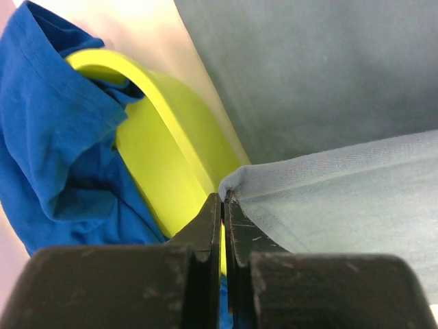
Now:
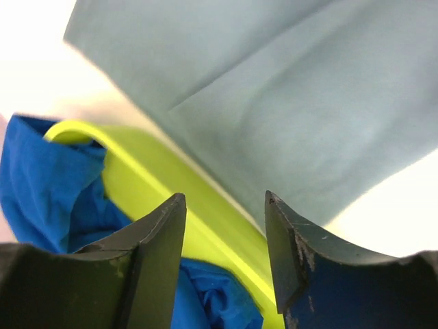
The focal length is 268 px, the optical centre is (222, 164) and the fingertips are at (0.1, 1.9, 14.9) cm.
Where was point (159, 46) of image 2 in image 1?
out of view
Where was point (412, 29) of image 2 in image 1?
out of view
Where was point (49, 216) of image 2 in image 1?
[44, 167]
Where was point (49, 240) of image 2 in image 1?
[36, 194]
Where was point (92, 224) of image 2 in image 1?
[89, 175]
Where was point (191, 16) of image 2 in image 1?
out of view
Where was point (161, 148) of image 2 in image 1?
[208, 118]
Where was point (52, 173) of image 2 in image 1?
[63, 113]
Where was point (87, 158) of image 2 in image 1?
[114, 103]
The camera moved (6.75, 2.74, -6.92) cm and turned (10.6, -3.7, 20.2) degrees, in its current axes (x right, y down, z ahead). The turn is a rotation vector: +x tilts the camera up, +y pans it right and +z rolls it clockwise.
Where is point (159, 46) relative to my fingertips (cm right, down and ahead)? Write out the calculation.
In image 1: out of view, so can't triangulate
Estimated depth: about 25.7 cm
Right of the camera = (x - centre x) * depth / focal length = (159 - 222) * 25.7 / 268 = -6.0 cm
Down from the camera = (y - centre y) * depth / focal length = (46 - 164) * 25.7 / 268 = -11.3 cm
From the fingertips = (right, down, depth) - fingertips = (-6.0, -11.3, 25.7) - (0.1, 1.9, 14.9) = (-6.1, -13.2, 10.8) cm
If I closed now, would that point be between the fingertips? no
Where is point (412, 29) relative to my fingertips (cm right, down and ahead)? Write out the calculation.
In image 1: out of view, so can't triangulate
Estimated depth: about 18.3 cm
Right of the camera: about 13.1 cm
Down from the camera: about -9.3 cm
From the fingertips = (right, down, depth) - fingertips = (13.1, -9.3, 18.3) - (0.1, 1.9, 14.9) = (13.0, -11.2, 3.4) cm
If I closed now, would that point be between the fingertips? no
